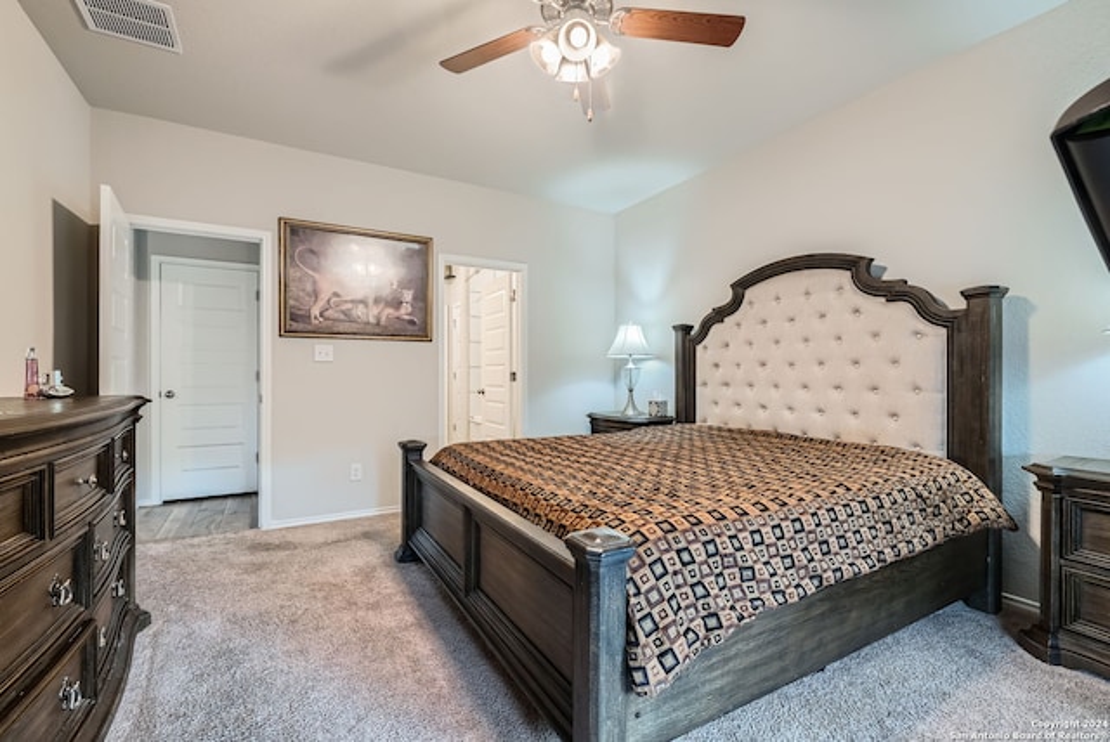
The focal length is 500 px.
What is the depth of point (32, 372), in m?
1.88
